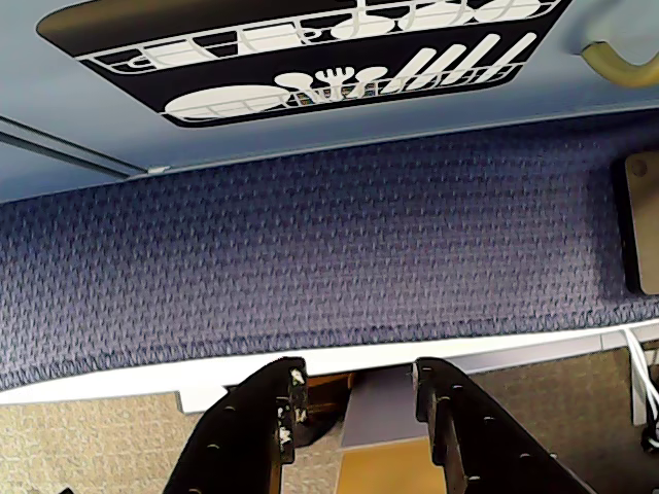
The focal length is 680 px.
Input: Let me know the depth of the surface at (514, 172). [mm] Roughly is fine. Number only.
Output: 312
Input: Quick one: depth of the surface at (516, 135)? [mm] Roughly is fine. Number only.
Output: 312
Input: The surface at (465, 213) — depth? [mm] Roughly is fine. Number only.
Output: 314
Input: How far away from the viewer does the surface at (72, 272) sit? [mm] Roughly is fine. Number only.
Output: 316
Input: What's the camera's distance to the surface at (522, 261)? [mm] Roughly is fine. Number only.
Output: 317
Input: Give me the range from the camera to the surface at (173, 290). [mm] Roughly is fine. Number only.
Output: 317
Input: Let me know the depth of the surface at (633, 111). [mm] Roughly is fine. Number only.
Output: 309
